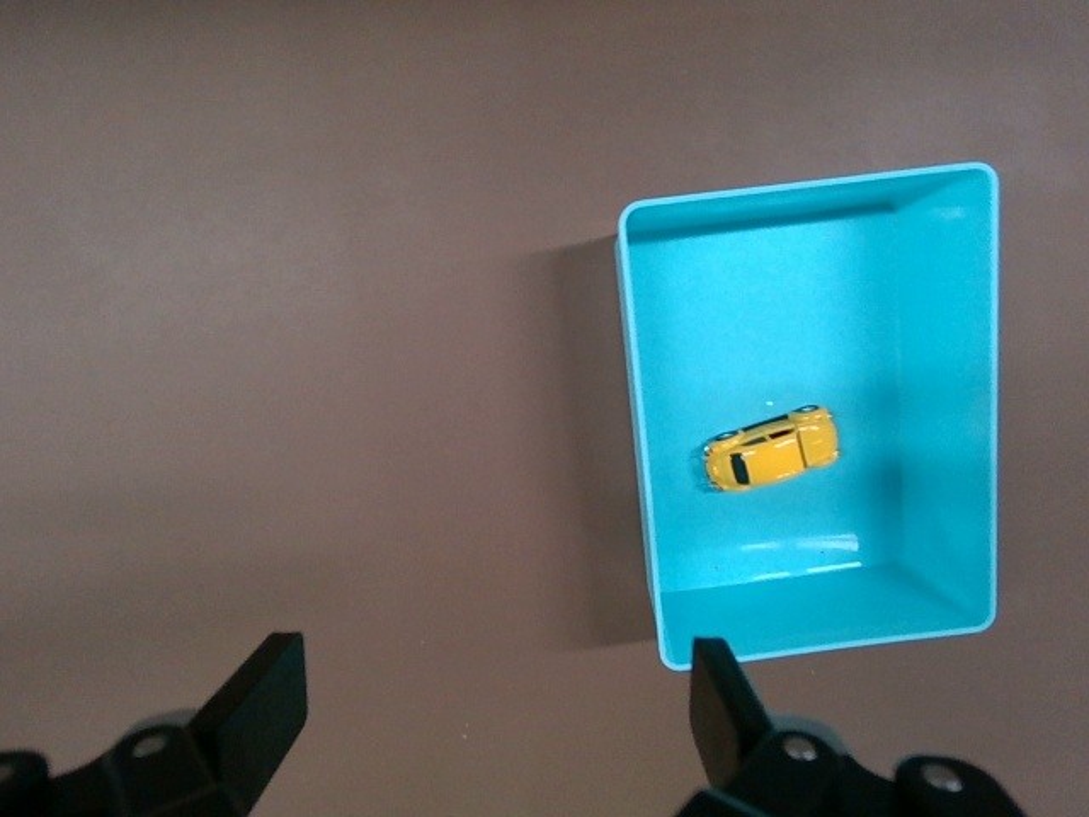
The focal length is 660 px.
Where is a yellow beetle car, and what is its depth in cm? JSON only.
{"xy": [771, 451], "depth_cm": 51.1}
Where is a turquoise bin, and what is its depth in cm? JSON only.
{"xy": [640, 426], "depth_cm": 43.1}
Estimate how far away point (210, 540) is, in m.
0.541
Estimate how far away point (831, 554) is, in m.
0.559
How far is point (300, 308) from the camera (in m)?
0.514
